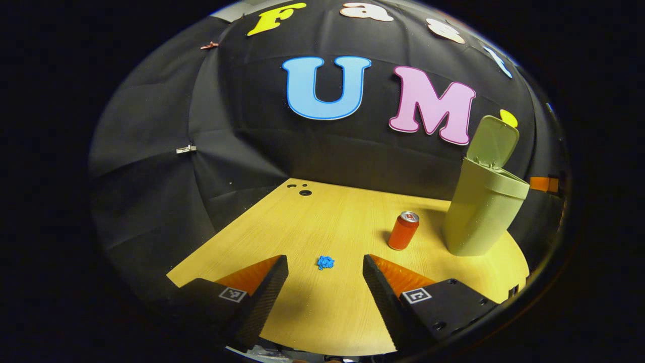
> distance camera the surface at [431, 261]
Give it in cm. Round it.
Estimated at 32 centimetres.
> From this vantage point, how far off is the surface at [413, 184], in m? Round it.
Close to 0.63 metres.
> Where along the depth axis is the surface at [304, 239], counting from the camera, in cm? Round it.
Roughly 41 centimetres.
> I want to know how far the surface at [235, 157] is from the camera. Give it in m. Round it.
That's 0.70 metres.
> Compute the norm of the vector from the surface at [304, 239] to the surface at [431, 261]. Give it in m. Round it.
The distance is about 0.36 metres.
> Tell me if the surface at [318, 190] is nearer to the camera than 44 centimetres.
No.
